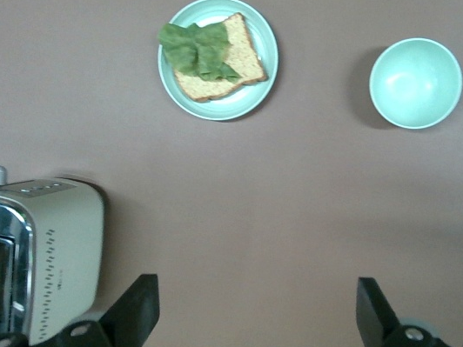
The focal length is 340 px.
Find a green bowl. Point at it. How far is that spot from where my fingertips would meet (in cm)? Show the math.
Where the fingertips would meet: pixel (258, 295), depth ≈ 16.4 cm
Green bowl: pixel (417, 75), depth ≈ 54.4 cm
Ahead = object depth - fingertip depth = 54.4 - 16.4 = 38.0 cm
Right of the fingertips ≈ 23.3 cm
Down from the fingertips ≈ -21.3 cm
Straight-line distance = √(ahead² + right² + down²) = √(38.0² + 23.3² + (-21.3)²) = 49.4 cm
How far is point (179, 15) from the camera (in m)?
0.553
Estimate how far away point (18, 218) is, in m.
0.438
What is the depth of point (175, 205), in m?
0.605
